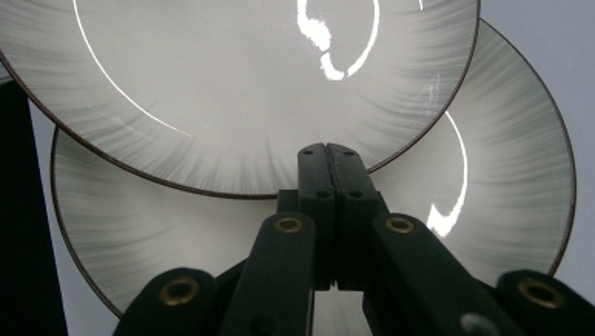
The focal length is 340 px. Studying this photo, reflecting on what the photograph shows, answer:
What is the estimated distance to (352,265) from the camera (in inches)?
3.05

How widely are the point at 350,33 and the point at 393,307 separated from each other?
0.139 metres

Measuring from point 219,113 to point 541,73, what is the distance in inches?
6.97

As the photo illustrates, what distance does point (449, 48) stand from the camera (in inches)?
5.58

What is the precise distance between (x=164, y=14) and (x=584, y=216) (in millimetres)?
205

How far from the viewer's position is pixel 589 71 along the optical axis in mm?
187

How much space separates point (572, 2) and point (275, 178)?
23.6cm

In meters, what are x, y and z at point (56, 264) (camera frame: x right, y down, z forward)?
(-0.095, 0.038, 0.132)

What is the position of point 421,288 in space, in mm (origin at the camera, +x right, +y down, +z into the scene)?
(19, 19, 52)

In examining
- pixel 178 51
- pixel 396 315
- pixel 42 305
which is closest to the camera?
pixel 396 315

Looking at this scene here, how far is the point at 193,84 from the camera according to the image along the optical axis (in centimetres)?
15.0

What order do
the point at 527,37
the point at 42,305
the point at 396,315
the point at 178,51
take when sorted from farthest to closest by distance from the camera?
the point at 527,37 → the point at 178,51 → the point at 42,305 → the point at 396,315

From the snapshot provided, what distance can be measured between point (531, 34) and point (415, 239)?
0.204 m

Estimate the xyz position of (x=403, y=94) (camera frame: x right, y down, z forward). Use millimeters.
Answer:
(46, -32, 147)

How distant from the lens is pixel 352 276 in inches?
3.08

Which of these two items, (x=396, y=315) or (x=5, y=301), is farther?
(x=5, y=301)

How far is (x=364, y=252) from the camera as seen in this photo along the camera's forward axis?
76 millimetres

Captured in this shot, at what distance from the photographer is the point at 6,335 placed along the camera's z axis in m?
0.120

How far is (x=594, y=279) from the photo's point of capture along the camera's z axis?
0.130 metres

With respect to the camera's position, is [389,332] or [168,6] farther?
[168,6]

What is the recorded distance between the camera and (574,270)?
131 millimetres

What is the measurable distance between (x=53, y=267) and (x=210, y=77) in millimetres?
100
